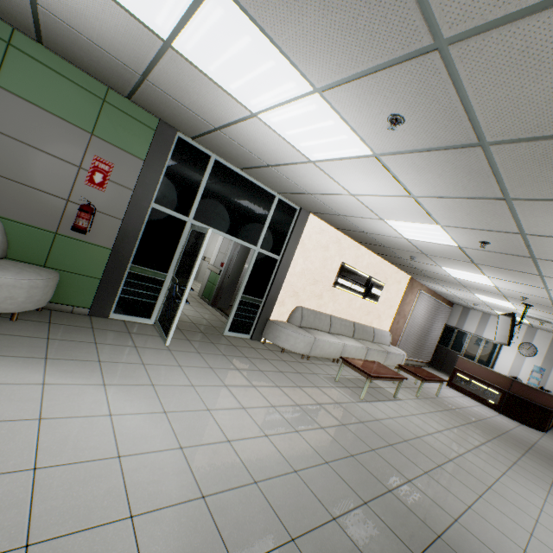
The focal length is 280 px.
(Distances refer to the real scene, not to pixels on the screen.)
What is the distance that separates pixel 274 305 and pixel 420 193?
406 centimetres

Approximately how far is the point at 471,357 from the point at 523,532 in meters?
10.7

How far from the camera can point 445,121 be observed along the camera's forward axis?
2129 mm

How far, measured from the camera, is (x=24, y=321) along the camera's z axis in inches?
138

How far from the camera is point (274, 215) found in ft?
20.1

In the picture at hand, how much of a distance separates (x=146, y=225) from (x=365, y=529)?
4779 millimetres

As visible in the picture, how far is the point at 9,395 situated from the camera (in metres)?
2.29

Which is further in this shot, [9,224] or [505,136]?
[9,224]

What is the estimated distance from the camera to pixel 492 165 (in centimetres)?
244

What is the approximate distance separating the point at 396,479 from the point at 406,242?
433 cm

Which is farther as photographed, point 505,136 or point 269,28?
point 505,136

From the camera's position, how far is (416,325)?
1138cm

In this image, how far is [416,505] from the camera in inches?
113

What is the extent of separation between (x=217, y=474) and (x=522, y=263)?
5.39 meters

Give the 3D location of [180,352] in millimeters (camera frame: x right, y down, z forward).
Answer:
(-1505, 1195, 4320)

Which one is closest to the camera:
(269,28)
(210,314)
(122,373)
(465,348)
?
(269,28)

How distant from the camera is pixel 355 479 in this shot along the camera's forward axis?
289cm

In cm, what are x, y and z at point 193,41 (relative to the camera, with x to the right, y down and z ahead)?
(-69, -196, 231)

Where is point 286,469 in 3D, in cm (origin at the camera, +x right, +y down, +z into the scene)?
(10, 186, 266)

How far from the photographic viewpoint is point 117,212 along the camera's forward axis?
432cm

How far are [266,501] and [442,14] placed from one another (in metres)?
3.38

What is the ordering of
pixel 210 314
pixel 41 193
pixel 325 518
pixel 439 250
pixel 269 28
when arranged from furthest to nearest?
1. pixel 210 314
2. pixel 439 250
3. pixel 41 193
4. pixel 325 518
5. pixel 269 28

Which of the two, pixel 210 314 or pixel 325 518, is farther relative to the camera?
pixel 210 314
